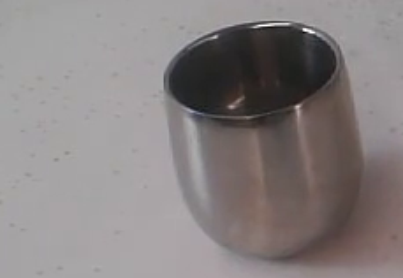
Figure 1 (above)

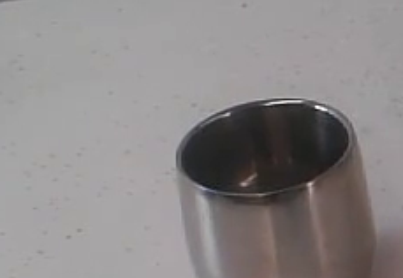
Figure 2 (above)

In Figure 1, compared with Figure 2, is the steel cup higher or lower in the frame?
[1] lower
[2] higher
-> [2]
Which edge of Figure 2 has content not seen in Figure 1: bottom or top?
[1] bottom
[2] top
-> [2]
